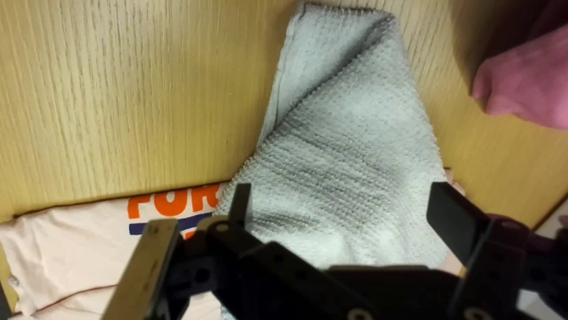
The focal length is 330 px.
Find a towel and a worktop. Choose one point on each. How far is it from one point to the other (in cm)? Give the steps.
Towel: pixel (350, 142), depth ≈ 24.0 cm
Worktop: pixel (111, 102), depth ≈ 24.3 cm
Difference across the image ≈ 18.0 cm
Depth difference = 24.3 - 24.0 = 0.3 cm
Total distance = sqrt(difference across the image^2 + depth difference^2) = sqrt(18.0^2 + 0.3^2) = 18.0 cm
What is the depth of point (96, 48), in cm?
22.4
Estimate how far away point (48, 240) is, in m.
0.29
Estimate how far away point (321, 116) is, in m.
0.24
